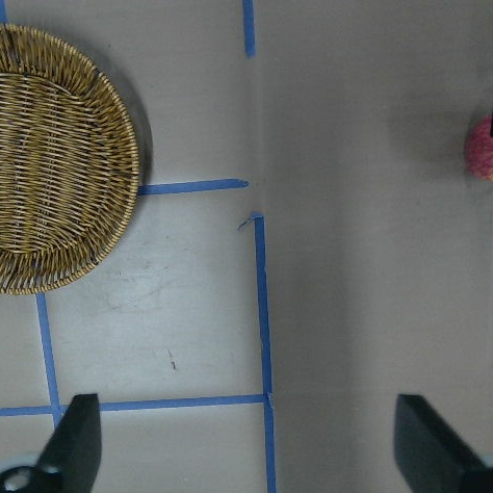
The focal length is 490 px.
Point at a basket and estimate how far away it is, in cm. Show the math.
Position in the image: (45, 122)
Endpoints: (8, 24), (8, 292)
Size in the image = 292 - 24 = 268 px
Actual size: about 25.1 cm
Depth = focal length * actual size / size in the image = 490 * 25.1 / 268 = 45.9 cm
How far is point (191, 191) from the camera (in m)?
0.499
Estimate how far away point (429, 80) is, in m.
0.470
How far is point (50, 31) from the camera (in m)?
0.469
